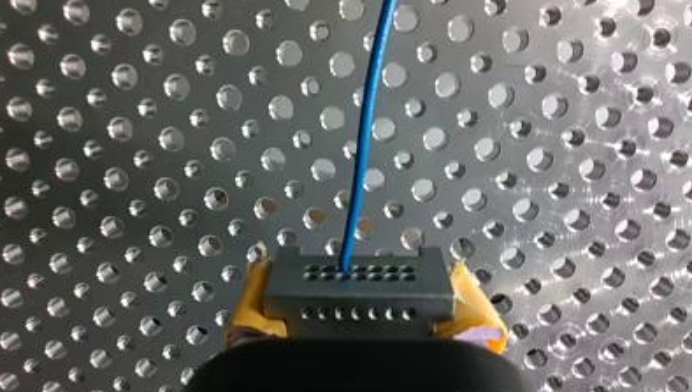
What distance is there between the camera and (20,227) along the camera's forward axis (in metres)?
0.22

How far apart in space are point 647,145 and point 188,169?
176 millimetres

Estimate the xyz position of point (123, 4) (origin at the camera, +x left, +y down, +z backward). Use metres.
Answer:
(0.081, -0.070, -0.197)

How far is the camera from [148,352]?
227 millimetres

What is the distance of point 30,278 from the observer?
22.3 centimetres

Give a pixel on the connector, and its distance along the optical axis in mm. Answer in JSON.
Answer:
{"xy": [360, 285], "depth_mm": 115}

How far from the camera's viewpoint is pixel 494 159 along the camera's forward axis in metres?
0.20

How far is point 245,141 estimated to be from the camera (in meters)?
0.21

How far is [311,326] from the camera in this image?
114 mm

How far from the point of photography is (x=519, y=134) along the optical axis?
20.3cm

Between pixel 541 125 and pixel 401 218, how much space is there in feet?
0.21

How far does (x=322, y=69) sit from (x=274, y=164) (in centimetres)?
4.1

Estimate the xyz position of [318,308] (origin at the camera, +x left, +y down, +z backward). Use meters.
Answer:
(0.006, 0.024, -0.113)

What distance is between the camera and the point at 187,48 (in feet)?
0.65

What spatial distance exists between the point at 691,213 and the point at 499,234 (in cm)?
7.3
